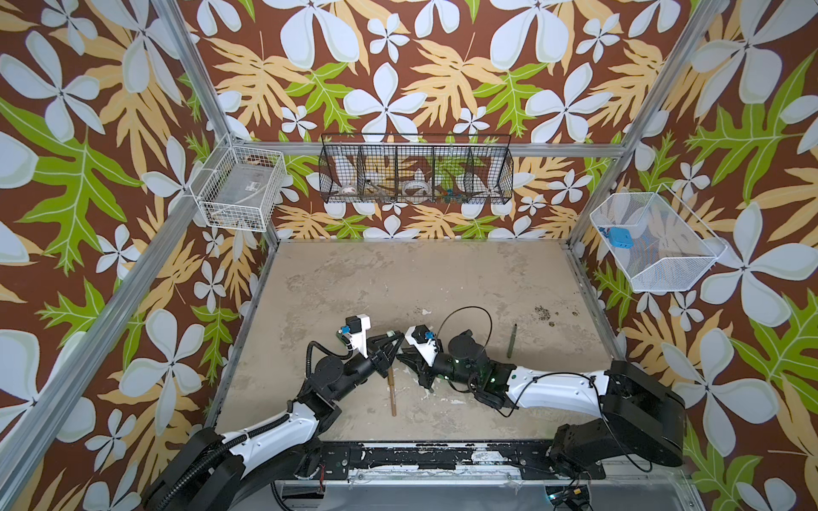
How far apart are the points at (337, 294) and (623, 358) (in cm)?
94.2
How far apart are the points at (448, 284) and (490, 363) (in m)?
0.47
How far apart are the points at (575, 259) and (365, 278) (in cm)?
82.9
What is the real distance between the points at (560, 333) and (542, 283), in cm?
19.8
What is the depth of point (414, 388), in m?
0.87
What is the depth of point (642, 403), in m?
0.48
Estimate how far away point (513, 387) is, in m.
0.58
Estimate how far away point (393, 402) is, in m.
0.84
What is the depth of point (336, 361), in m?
0.62
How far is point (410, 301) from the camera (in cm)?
105.4
